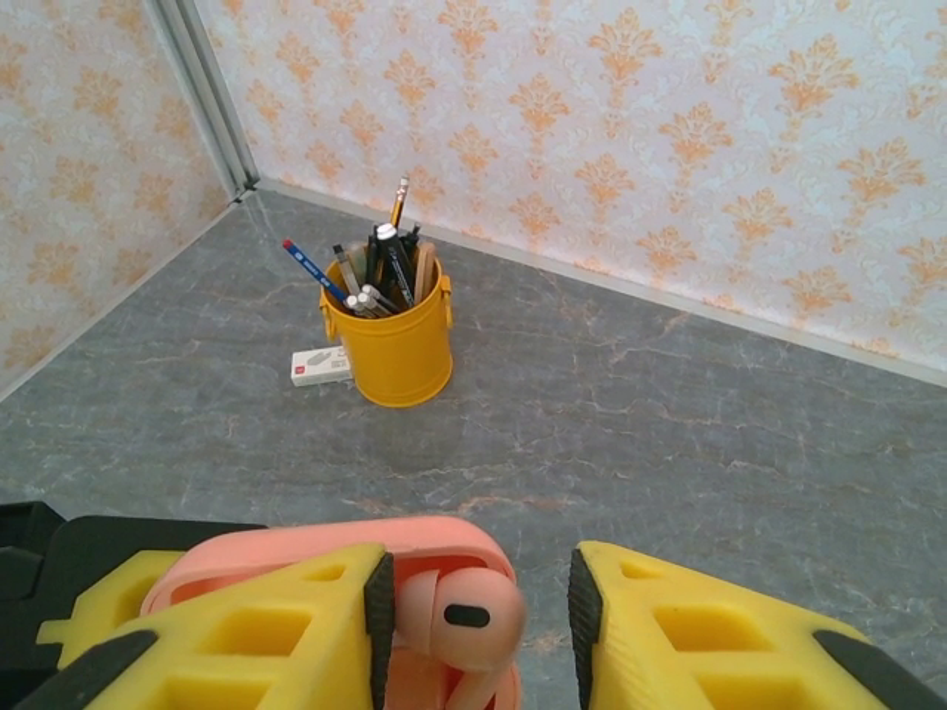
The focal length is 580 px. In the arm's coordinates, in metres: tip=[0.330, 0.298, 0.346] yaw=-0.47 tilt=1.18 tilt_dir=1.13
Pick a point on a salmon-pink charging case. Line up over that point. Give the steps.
Salmon-pink charging case: pixel (438, 543)
Spot straight below the gripper: (483, 577)
Offset right in the picture ≈ -0.008 m
Offset up in the picture ≈ 0.004 m
Picture right, in the arm's axes = (cos(yaw), sin(yaw)) = (cos(-0.47), sin(-0.47)) = (0.892, -0.453)
Picture up, in the arm's axes = (-sin(yaw), cos(yaw)) = (0.453, 0.892)
Move = offset right × picture right + offset up × picture up = -0.008 × (0.892, -0.453) + 0.004 × (0.453, 0.892) = (-0.005, 0.007) m
Target = tip + move = (0.330, 0.298) + (-0.005, 0.007) = (0.325, 0.305) m
Distance to move = √((-0.005)² + 0.007²) = 0.009 m
Lined up before moving (within 0.02 m)? 0.009 < 0.02, so yes
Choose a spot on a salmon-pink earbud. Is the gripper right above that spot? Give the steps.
Salmon-pink earbud: pixel (462, 620)
Spot straight below the gripper: (483, 577)
Offset right in the picture ≈ -0.004 m
Offset up in the picture ≈ -0.006 m
Picture right, in the arm's axes = (cos(yaw), sin(yaw)) = (cos(-0.47), sin(-0.47)) = (0.892, -0.453)
Picture up, in the arm's axes = (-sin(yaw), cos(yaw)) = (0.453, 0.892)
Move = offset right × picture right + offset up × picture up = -0.004 × (0.892, -0.453) + (-0.006) × (0.453, 0.892) = (-0.006, -0.004) m
Target = tip + move = (0.330, 0.298) + (-0.006, -0.004) = (0.324, 0.294) m
Distance to move = √((-0.006)² + (-0.004)²) = 0.007 m
Lined up (within 0.02 m)? 0.007 < 0.02, so yes
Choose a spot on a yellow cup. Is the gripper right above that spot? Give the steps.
Yellow cup: pixel (400, 354)
Spot straight below the gripper: (483, 577)
Offset right in the picture ≈ -0.080 m
Offset up in the picture ≈ 0.271 m
Picture right, in the arm's axes = (cos(yaw), sin(yaw)) = (cos(-0.47), sin(-0.47)) = (0.892, -0.453)
Picture up, in the arm's axes = (-sin(yaw), cos(yaw)) = (0.453, 0.892)
Move = offset right × picture right + offset up × picture up = -0.080 × (0.892, -0.453) + 0.271 × (0.453, 0.892) = (0.051, 0.278) m
Target = tip + move = (0.330, 0.298) + (0.051, 0.278) = (0.381, 0.576) m
Distance to move = √(0.051² + 0.278²) = 0.283 m
Lined up (within 0.02 m)? 0.283 ≥ 0.02, so no
